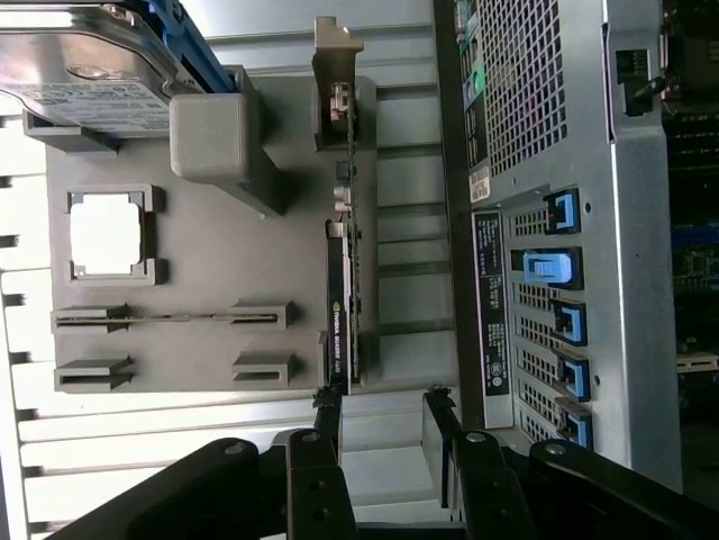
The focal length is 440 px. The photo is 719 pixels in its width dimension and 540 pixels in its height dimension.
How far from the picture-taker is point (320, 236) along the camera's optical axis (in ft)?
0.97

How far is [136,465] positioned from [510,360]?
0.27 m

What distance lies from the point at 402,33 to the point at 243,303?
21.0cm

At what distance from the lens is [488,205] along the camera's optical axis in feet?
0.84

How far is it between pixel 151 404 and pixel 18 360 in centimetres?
9.6

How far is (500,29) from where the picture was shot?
212mm

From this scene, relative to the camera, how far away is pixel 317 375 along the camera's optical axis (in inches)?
11.70

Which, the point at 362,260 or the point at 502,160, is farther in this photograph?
the point at 362,260

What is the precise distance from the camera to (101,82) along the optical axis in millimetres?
192

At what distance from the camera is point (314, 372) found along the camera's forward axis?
298 millimetres

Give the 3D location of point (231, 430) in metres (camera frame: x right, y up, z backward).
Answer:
(-0.088, -0.107, -0.306)

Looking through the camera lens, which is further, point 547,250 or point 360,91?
point 360,91

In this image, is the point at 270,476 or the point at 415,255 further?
the point at 415,255

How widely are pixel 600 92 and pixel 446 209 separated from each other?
0.16m

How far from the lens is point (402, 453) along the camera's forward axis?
30.8 centimetres

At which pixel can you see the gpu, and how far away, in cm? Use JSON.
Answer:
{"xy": [340, 305], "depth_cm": 22.3}

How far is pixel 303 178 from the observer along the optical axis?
294 mm

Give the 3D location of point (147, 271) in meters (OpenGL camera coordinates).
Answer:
(-0.135, 0.002, -0.282)

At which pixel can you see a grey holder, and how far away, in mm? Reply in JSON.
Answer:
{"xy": [262, 320], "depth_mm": 274}
